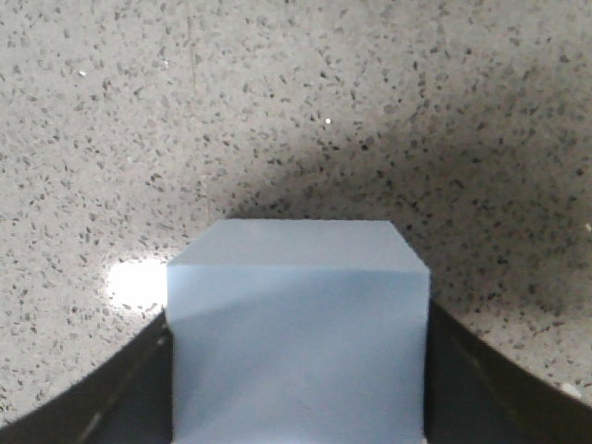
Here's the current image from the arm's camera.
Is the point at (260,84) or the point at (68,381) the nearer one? the point at (260,84)
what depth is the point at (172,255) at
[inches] 7 inches
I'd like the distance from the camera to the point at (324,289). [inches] 4 inches
